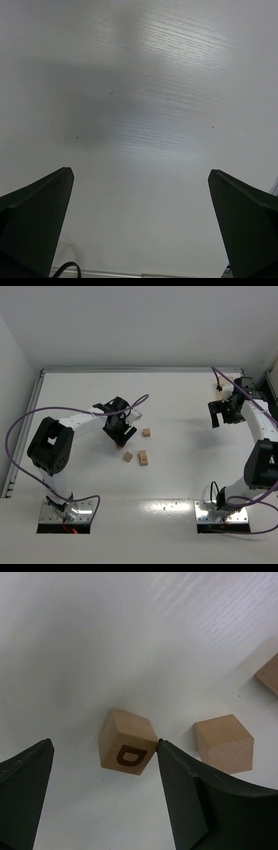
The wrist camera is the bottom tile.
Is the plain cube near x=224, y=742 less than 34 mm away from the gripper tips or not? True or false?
false
